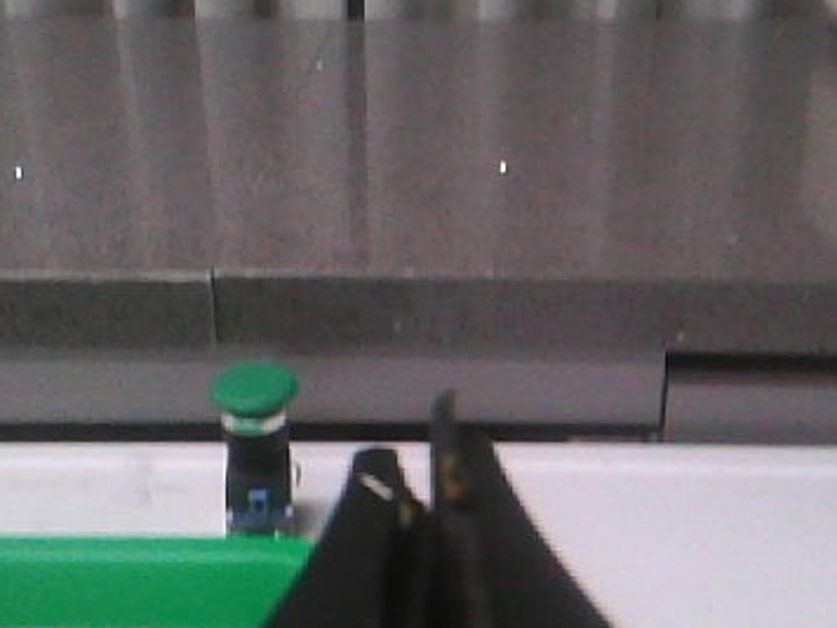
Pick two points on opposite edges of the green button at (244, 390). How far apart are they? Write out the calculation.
Physical size ≈ 3.7 cm
Edge pixels: (212, 390), (297, 390)
Size in the image = 297 - 212 = 85 px
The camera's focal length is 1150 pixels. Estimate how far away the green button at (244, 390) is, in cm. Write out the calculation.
Distance = focal length * physical size / size in the image = 1150 * 3.7 / 85 = 50.1 cm
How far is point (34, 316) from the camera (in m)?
0.572
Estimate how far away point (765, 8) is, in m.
1.156
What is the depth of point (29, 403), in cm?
60.7
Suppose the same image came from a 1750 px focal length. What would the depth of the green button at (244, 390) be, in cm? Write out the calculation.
Distance = focal length * physical size / size in the image = 1750 * 3.7 / 85 = 76.2 cm
